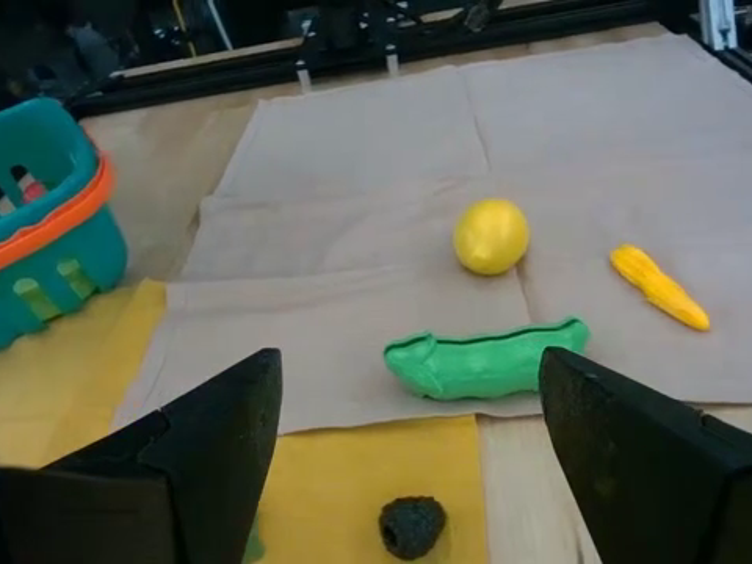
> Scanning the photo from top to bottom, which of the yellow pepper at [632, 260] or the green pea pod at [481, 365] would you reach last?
the green pea pod
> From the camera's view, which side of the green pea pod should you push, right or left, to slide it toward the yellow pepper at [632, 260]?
left
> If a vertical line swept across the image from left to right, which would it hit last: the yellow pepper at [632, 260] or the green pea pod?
the yellow pepper
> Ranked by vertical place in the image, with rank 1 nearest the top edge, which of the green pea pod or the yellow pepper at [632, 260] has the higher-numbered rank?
the green pea pod
